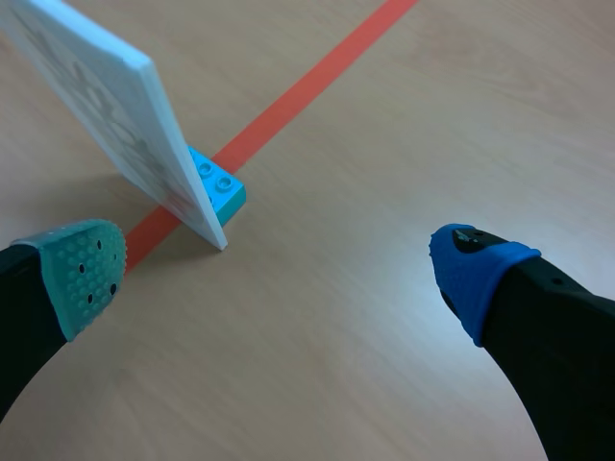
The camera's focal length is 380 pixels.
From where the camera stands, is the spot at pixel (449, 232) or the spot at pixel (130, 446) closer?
spot at pixel (449, 232)
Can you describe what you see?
I see a thin white panel standing by a bright blue toy brick on a light wood-look surface with a red stripe across it, and my two gripper fingers, one tipped in teal and one in blue, reach in from the sides.
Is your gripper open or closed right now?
My gripper is open, with a wide gap between its two fingers.
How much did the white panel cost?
I can't tell from a photo.
